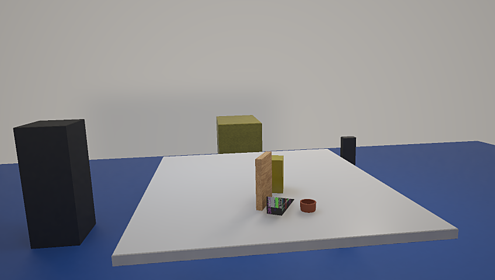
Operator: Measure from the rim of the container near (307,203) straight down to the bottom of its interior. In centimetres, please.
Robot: 2.4 cm
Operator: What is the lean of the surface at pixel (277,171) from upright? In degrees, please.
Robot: 0 deg
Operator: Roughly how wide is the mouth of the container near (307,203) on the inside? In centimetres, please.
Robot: 4.2 cm
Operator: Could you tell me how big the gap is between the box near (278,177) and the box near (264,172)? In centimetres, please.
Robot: 5.2 cm
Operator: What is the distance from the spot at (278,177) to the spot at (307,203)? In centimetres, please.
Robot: 16.4 cm
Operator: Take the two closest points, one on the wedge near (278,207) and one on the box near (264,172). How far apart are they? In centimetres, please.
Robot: 2.0 cm
